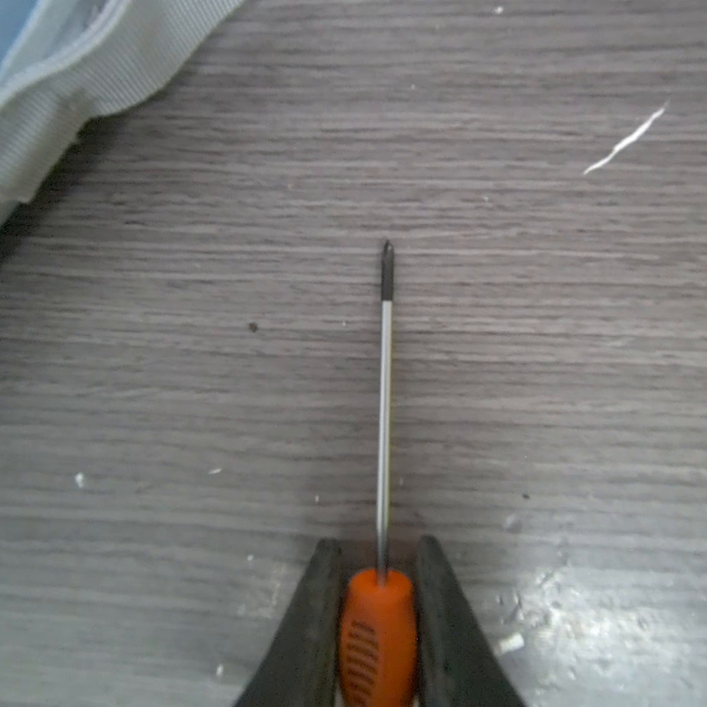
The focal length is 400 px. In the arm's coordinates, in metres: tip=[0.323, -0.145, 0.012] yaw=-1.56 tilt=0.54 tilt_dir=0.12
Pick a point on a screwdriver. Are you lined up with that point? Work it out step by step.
Screwdriver: at (377, 620)
Where the gripper would land: (367, 568)
Error right in the picture ~ 0.003 m
Error up in the picture ~ 0.002 m
Picture right, in the arm's axes = (cos(yaw), sin(yaw)) = (cos(-1.56), sin(-1.56)) = (0.011, -1.000)
Picture up, in the arm's axes = (-sin(yaw), cos(yaw)) = (1.000, 0.011)
Move = error right * picture right + error up * picture up = 0.003 * (0.011, -1.000) + 0.002 * (1.000, 0.011) = (0.002, -0.003) m
Target = tip + move = (0.323, -0.145) + (0.002, -0.003) = (0.325, -0.148) m
Length of the move = sqrt(0.002**2 + (-0.003)**2) = 0.004 m
Lined up (within 0.02 m)? 0.004 < 0.02, so yes
